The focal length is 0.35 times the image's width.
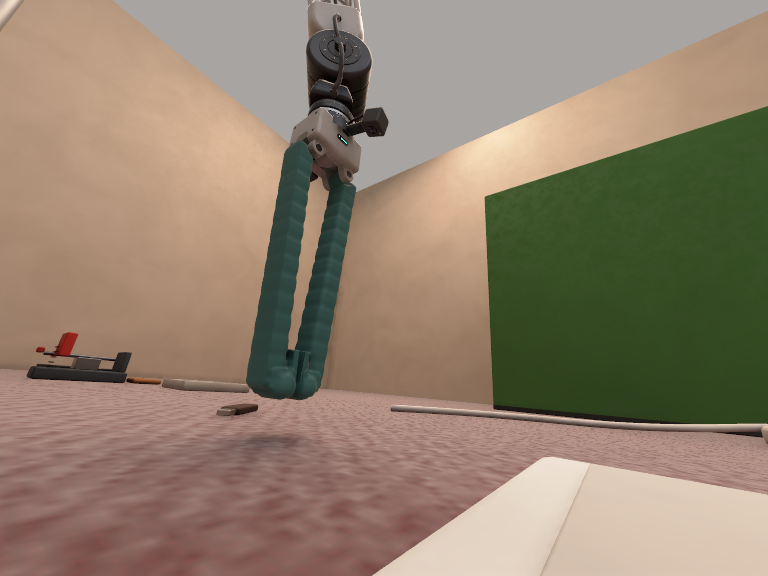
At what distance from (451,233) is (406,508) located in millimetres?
2717

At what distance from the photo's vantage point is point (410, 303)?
2744mm

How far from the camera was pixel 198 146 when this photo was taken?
234.9 centimetres

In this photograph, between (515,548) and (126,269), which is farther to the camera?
(126,269)

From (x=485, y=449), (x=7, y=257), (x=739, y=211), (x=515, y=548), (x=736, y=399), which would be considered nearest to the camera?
(x=515, y=548)

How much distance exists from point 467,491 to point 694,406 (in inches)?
50.46

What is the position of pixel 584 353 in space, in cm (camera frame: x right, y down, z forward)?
(81.1, 26.5, 117.4)

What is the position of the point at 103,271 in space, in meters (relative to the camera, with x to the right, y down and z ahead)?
(-1.729, -0.102, 1.790)

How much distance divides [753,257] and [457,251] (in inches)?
68.85

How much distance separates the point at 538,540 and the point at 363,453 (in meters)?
0.199

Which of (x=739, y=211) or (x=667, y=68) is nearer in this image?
(x=739, y=211)

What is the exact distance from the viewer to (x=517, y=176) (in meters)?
2.484

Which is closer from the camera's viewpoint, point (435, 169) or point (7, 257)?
point (7, 257)

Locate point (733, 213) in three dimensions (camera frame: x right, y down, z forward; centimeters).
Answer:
(125.3, -26.7, 104.1)

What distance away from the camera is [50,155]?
66.00 inches

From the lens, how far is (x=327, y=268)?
1.107ft

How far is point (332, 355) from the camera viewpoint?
10.330ft

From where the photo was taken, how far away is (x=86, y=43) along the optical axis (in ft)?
6.149

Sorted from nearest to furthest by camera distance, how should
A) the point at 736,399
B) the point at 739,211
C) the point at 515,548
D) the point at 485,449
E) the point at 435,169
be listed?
the point at 515,548 < the point at 485,449 < the point at 736,399 < the point at 739,211 < the point at 435,169

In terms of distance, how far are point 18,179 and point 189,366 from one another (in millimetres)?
1387

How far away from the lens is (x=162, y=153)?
2.136m

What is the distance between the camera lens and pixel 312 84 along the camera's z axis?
15.76 inches

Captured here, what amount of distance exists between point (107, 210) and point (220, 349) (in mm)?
1165
